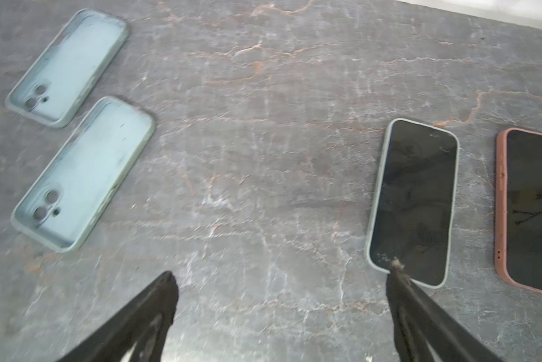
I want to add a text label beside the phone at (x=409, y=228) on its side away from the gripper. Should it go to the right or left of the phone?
right

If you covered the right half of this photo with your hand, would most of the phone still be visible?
no

